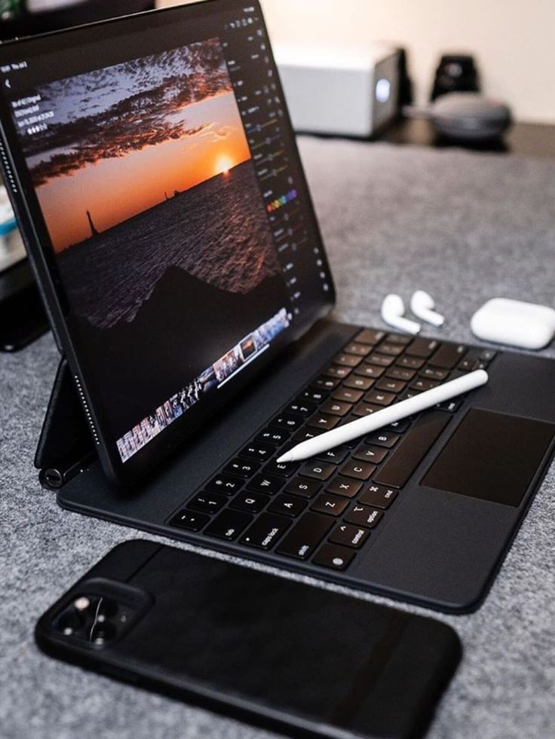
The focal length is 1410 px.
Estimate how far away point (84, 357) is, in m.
0.851
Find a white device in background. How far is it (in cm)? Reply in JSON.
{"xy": [340, 87], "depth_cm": 170.1}
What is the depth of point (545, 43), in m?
1.866
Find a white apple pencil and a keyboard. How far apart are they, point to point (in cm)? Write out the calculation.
White apple pencil: pixel (386, 416), depth ≈ 95.3 cm
Keyboard: pixel (336, 475), depth ≈ 90.5 cm
Difference in the image plane ≈ 5.1 cm
Depth difference = 95.3 − 90.5 = 4.8 cm
Total distance = √(difference in the image plane² + depth difference²) = √(5.1² + 4.8²) = 7.0 cm
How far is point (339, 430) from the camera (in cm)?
93.4
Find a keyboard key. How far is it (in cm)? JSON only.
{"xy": [412, 450], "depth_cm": 93.3}
